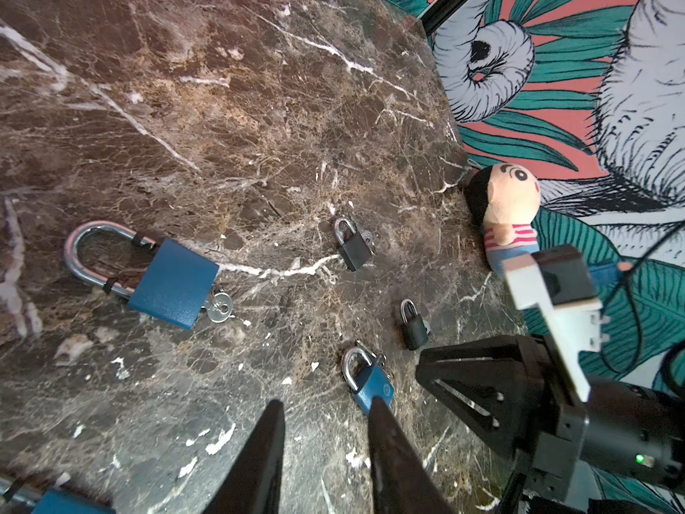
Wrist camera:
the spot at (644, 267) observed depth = 50.0 cm.
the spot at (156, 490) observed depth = 16.2 cm.
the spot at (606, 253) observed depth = 52.6 cm.
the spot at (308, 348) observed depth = 24.7 cm.
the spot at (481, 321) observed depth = 45.8 cm.
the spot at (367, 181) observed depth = 35.2 cm.
